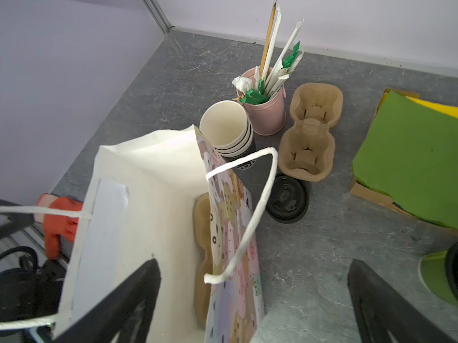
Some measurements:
Which direction of camera yaw, right or left, would take the brown pulp cup carrier farther from the middle of the image? left
Should a planner that only sees the right half of the picture be able to grasp the brown pulp cup carrier? yes
Shifting the gripper to the camera's right: is that moving closer to the loose black lid? yes
